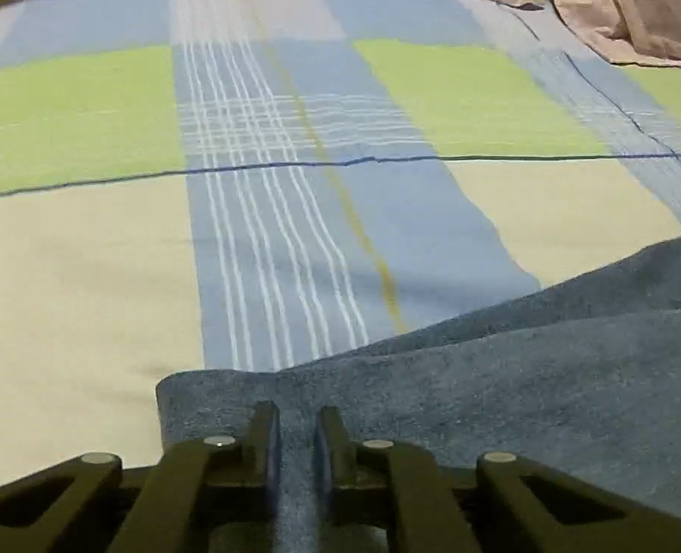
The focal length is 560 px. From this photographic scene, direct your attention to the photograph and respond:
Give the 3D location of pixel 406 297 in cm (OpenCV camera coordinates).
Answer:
(2.8, 0.9, 23.1)

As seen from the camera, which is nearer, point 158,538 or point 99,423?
point 158,538

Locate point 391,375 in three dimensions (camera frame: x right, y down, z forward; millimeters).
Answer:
(16, 30, 170)

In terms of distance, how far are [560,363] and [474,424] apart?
42 millimetres

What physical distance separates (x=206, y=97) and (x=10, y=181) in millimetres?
133

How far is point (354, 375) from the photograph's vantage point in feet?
0.55

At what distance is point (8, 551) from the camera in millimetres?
56

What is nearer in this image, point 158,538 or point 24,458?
point 158,538

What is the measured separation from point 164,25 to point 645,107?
418 millimetres

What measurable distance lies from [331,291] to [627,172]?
0.24 meters

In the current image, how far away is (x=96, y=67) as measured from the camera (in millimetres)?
346

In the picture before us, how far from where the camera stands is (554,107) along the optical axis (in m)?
0.39

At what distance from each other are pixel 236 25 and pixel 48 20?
172 mm

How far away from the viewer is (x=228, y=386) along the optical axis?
168 mm

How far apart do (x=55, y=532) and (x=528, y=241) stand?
10.01 inches

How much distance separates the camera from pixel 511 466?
92mm

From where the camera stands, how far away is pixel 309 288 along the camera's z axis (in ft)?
0.75

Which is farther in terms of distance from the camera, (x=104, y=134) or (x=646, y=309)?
(x=104, y=134)

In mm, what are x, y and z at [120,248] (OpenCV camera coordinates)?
(-94, -13, 227)

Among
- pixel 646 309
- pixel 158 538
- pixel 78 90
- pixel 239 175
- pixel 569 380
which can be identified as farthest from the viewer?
pixel 78 90

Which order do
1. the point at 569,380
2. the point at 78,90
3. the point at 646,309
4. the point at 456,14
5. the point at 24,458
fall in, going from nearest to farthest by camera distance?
the point at 24,458 < the point at 569,380 < the point at 646,309 < the point at 78,90 < the point at 456,14

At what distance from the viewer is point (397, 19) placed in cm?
46.1

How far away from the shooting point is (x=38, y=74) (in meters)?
0.34
